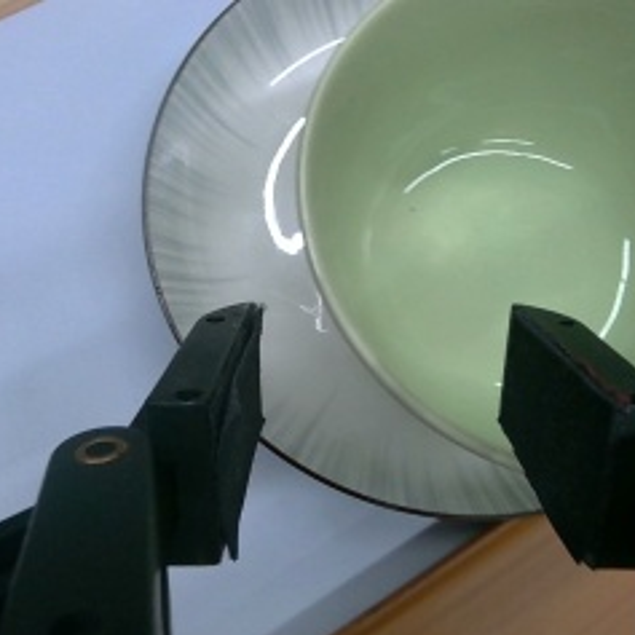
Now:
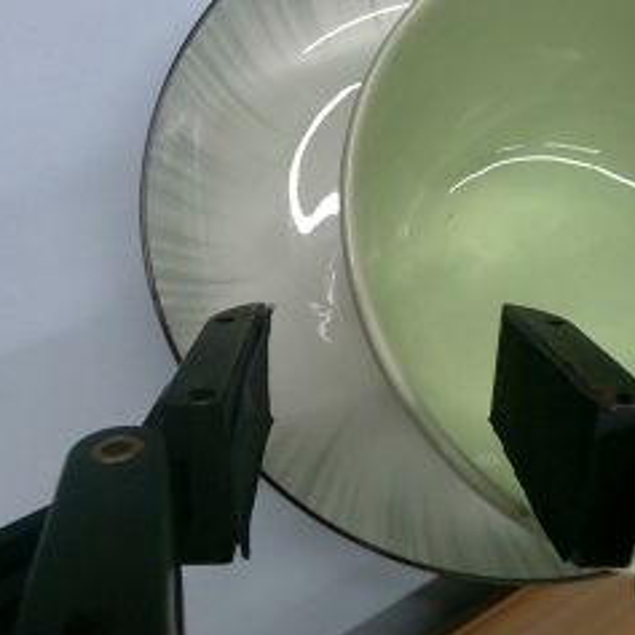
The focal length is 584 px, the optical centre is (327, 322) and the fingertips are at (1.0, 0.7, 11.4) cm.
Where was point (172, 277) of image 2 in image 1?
[173, 277]
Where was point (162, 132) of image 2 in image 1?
[157, 156]
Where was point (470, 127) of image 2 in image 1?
[420, 130]
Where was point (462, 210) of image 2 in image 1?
[422, 204]
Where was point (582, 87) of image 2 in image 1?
[512, 88]
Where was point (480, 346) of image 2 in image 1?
[449, 323]
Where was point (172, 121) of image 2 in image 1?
[166, 146]
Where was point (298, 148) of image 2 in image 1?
[276, 162]
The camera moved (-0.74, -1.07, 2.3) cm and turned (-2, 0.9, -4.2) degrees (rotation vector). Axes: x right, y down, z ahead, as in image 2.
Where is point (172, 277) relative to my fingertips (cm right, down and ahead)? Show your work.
Match in image 1: (173, 277)
Lens distortion: small
Without the rotation = (173, 277) rotated by (2, -0.9, 4.2) degrees = (167, 245)
Shift in y = 245 - 277 = -32 px
Pixels from centre = 245 - 322 = -77 px
Depth = (focal length * move down - pixels from centre * move ahead) / shift = (584 * (-1.07) - (-77) * 2.3) / (-32) = (-624.88 - (-177.1)) / (-32) = -447.78 / (-32) = 14.0 cm
Right of the camera = (x - centre x) * depth / focal length = (172 - 327) * 14.0 / 584 = -3.7 cm
Down from the camera = (y - centre y) * depth / focal length = (277 - 322) * 14.0 / 584 = -1.1 cm
Offset = (right, down, depth) - fingertips = (-3.7, -1.1, 14.0) - (1.0, 0.7, 11.4) = (-4.7, -1.8, 2.6) cm
Between the fingers? no
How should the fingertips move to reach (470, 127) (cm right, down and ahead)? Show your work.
Match in image 1: (420, 130)
Lens distortion: small
Without the rotation = (420, 130) rotated by (2, -0.9, 4.2) degrees = (426, 115)
Shift in x = 426 - 470 = -44 px
Pixels from centre = 426 - 327 = 99 px
Depth = (focal length * move right - pixels from centre * move ahead) / shift = (584 * (-0.74) - 99 * 2.3) / (-44) = (-432.16 - 227.7) / (-44) = -659.86 / (-44) = 15.0 cm
Right of the camera = (x - centre x) * depth / focal length = (470 - 327) * 15.0 / 584 = 3.7 cm
Down from the camera = (y - centre y) * depth / focal length = (127 - 322) * 15.0 / 584 = -5.0 cm
Offset = (right, down, depth) - fingertips = (3.7, -5.0, 15.0) - (1.0, 0.7, 11.4) = (2.7, -5.7, 3.6) cm
Between the fingers? no
